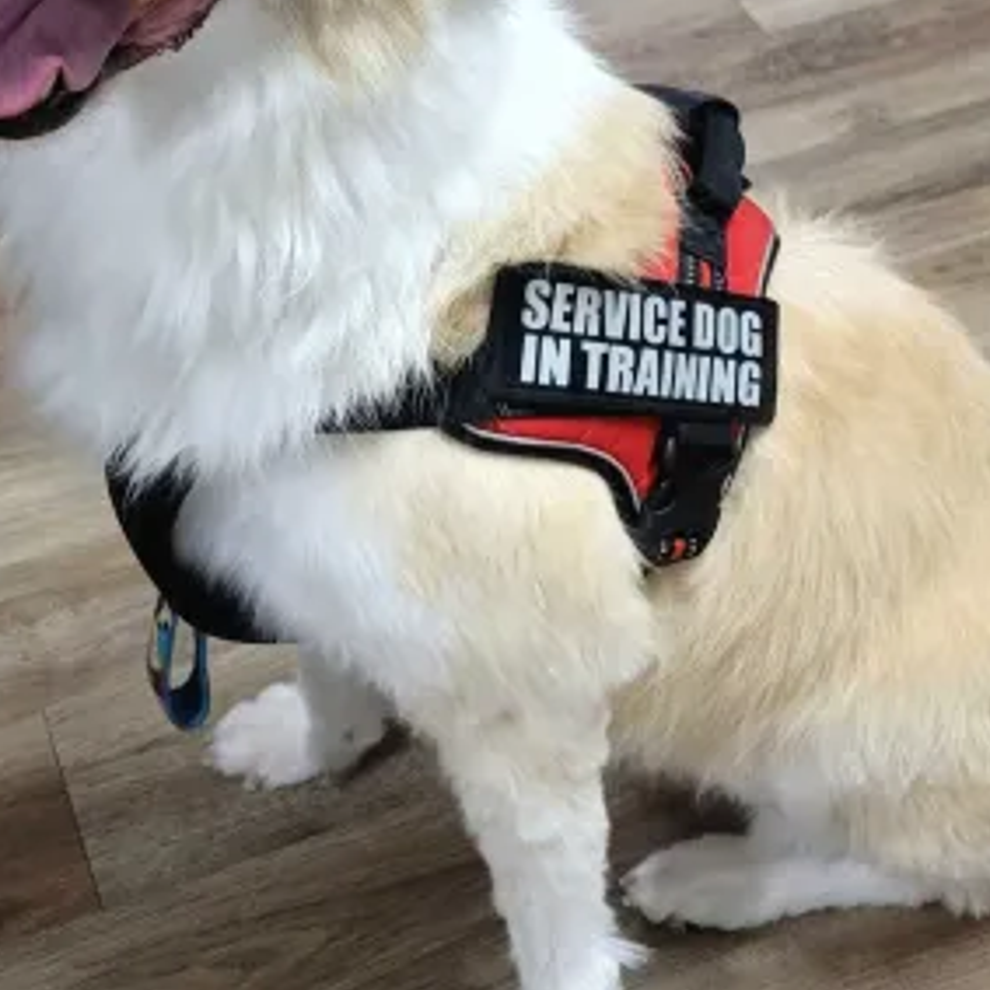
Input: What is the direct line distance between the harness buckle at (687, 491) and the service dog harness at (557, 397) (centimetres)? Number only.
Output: 8.4
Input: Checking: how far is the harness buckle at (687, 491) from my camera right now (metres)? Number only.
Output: 1.261
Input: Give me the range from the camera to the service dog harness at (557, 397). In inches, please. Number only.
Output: 47.9
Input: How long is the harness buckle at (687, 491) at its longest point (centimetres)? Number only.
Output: 6.6
